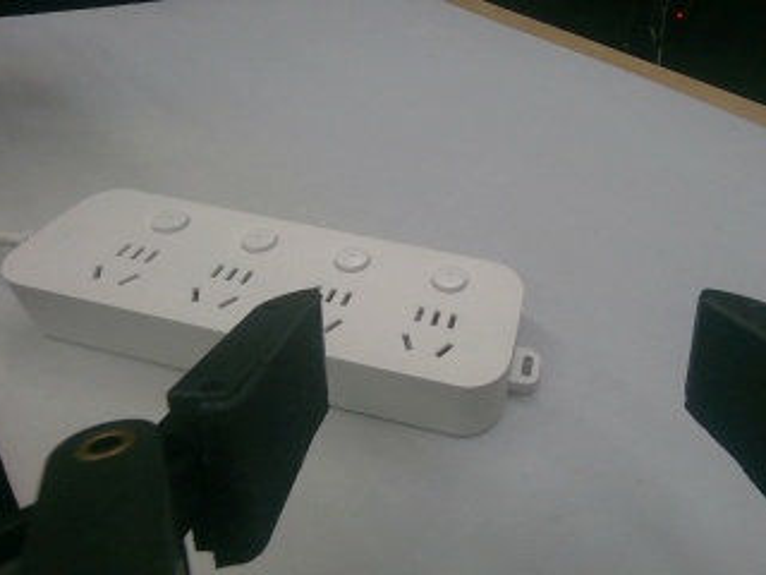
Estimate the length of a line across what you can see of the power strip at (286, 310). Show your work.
Real size ≈ 21.8 cm
Endpoints: (10, 255), (540, 361)
Size in pixels = √((540 − 10)² + (361 − 255)²) = 540 px
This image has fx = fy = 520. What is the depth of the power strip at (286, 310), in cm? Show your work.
Depth = focal length × real size ÷ size in pixels = 520 × 21.8 ÷ 540 = 21.0 cm
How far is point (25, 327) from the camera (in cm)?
22.0
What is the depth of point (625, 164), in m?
0.367
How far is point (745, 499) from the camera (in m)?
0.189
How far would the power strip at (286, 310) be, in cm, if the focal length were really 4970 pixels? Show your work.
Depth = focal length × real size ÷ size in pixels = 4970 × 21.8 ÷ 540 = 200.6 cm
